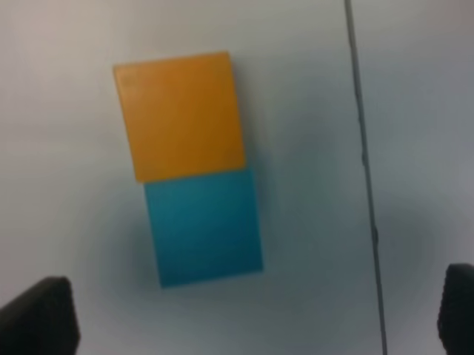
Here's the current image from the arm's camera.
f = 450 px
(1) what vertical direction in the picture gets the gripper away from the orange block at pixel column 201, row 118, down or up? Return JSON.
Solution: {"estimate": "down"}
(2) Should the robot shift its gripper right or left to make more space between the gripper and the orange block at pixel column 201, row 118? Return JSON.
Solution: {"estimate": "right"}
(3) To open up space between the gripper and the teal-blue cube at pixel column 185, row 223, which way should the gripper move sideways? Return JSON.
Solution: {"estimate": "right"}
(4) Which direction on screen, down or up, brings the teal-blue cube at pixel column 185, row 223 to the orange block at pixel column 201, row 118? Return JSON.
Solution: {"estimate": "up"}
